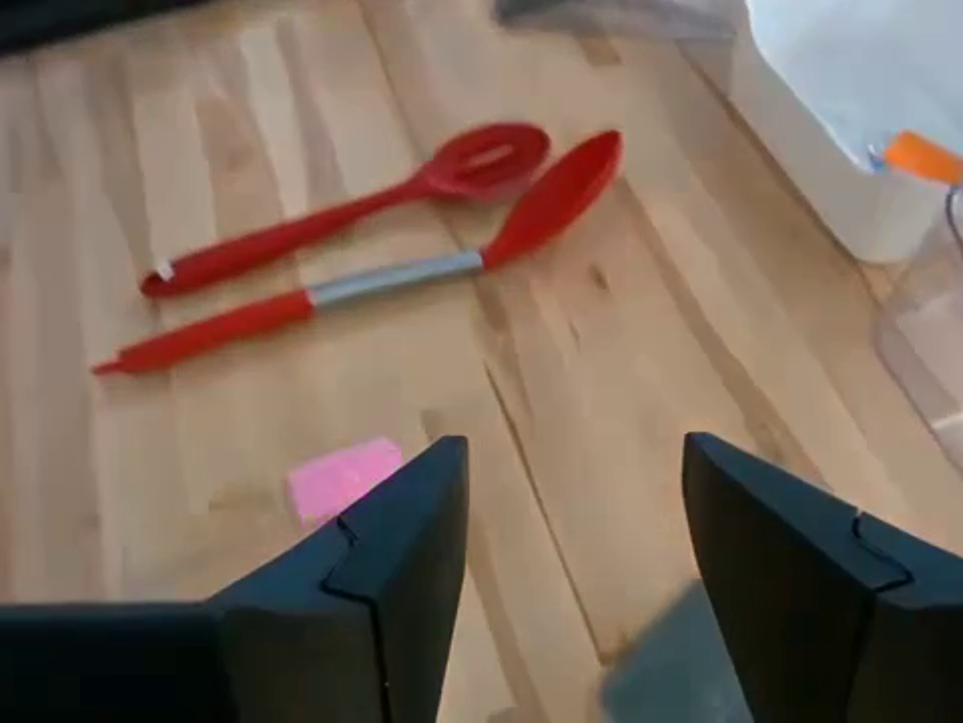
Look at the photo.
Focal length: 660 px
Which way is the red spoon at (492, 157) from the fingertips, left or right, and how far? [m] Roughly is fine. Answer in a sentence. The left/right gap between the gripper fingers and the red spoon at (492, 157) measures 0.03 m to the left.
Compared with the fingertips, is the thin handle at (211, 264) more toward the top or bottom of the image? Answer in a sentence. The thin handle at (211, 264) is nearer the top of the image than the fingertips.
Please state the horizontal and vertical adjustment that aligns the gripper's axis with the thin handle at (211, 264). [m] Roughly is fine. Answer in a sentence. The alignment correction needed for the thin handle at (211, 264) in the gripper's frame is 0.20 m to the left and 0.03 m down.
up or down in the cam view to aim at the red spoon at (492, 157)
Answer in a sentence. To point straight at the red spoon at (492, 157), the robot's hand shifts in its camera picture up.
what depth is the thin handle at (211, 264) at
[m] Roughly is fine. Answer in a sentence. From where the picture was taken, the thin handle at (211, 264) is about 0.40 m away.
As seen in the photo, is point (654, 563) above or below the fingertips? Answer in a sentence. Point (654, 563) appears below the fingertips in the photo.
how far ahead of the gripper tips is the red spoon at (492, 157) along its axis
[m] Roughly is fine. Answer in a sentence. Along the tool axis, the red spoon at (492, 157) sits beyond the tool tip by 0.35 m.
